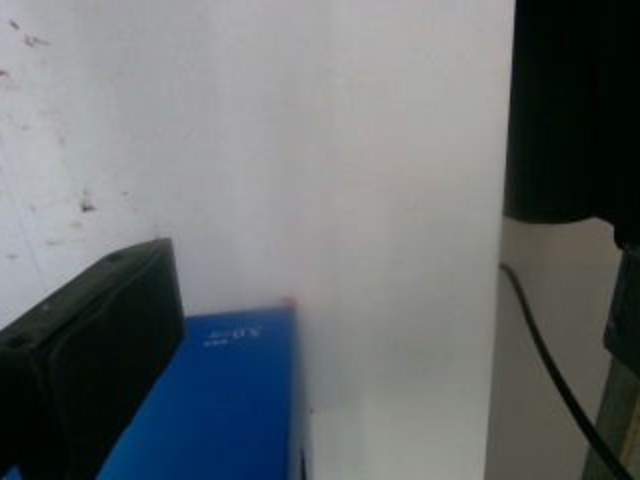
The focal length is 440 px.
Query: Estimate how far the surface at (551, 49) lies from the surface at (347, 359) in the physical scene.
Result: 29.4 centimetres.
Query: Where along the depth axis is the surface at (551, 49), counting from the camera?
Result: 33.7 centimetres.
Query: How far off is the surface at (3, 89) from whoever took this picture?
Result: 24.2 centimetres.
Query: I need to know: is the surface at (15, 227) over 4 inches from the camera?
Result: Yes.
